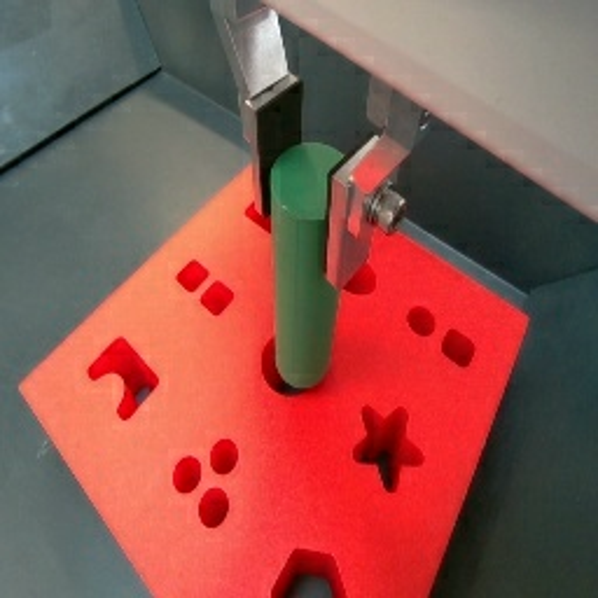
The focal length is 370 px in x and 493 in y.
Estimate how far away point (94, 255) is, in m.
0.34
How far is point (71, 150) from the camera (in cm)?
41.6
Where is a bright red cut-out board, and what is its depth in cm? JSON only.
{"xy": [218, 482], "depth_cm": 18.9}
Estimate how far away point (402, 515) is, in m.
0.18
